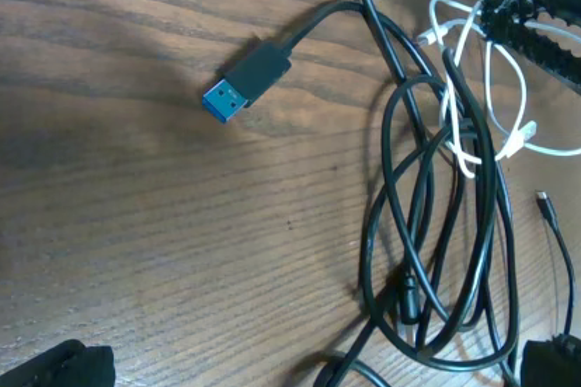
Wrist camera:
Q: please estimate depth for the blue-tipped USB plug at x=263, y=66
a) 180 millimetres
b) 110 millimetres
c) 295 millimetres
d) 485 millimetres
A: a) 180 millimetres
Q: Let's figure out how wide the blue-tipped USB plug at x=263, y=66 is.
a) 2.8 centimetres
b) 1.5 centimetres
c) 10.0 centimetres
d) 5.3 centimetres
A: b) 1.5 centimetres
